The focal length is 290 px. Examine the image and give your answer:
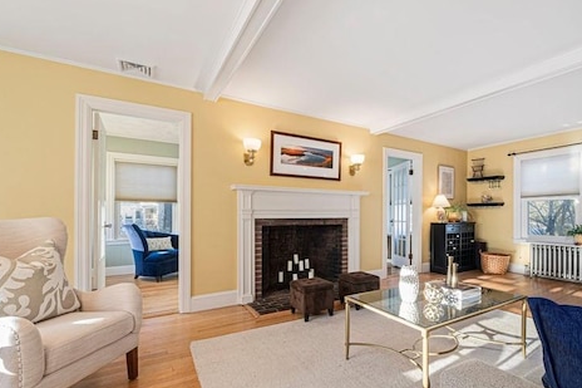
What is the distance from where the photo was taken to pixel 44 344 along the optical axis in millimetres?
1470

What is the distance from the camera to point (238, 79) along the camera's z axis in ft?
10.4

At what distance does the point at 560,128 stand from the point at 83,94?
622 cm

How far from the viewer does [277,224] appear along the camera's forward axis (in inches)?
147

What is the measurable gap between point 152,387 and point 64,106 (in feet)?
8.44

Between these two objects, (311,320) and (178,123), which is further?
(178,123)

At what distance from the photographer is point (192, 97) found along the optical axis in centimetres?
342

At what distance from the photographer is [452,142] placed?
5.18m

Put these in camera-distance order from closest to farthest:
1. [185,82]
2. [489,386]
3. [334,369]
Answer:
[489,386] < [334,369] < [185,82]

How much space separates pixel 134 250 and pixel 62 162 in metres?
2.47

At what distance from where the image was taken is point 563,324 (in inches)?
24.3

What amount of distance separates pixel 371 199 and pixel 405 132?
1.27 metres

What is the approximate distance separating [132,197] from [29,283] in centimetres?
413

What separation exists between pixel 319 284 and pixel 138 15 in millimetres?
2636

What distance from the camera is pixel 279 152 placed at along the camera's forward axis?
3.85 meters

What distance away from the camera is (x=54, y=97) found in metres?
2.93

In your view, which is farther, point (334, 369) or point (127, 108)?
point (127, 108)

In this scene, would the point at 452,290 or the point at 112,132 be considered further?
the point at 112,132

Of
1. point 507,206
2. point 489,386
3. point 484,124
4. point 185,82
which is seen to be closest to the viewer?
point 489,386

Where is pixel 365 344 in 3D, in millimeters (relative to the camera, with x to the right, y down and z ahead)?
(579, 1143, 2051)

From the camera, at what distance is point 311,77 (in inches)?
119

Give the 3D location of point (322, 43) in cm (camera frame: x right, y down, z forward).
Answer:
(29, -120, 242)

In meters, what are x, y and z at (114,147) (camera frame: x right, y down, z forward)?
(-3.00, -0.77, 5.53)
